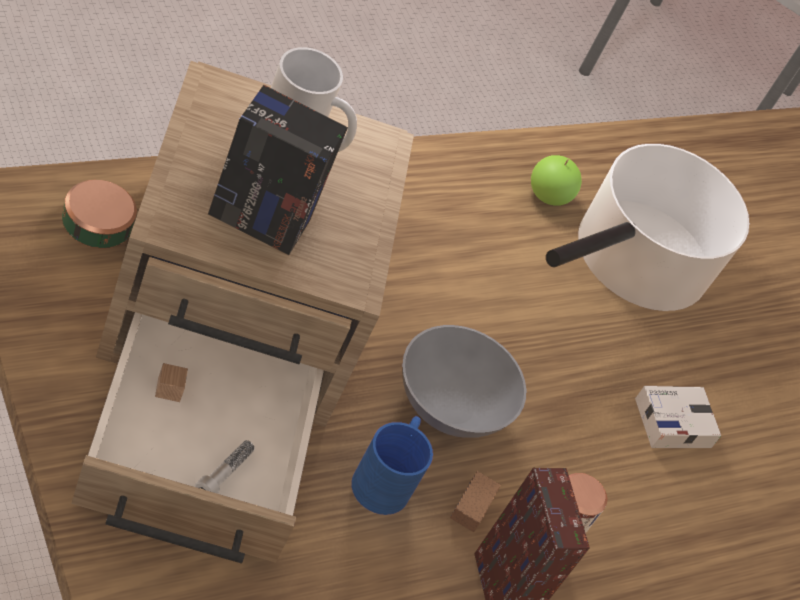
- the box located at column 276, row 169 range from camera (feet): 5.3
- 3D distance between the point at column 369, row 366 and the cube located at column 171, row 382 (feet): 0.9
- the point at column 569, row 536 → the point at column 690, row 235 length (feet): 2.4
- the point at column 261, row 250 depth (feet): 5.6
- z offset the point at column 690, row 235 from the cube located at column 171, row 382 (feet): 1.6
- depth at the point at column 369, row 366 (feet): 6.3
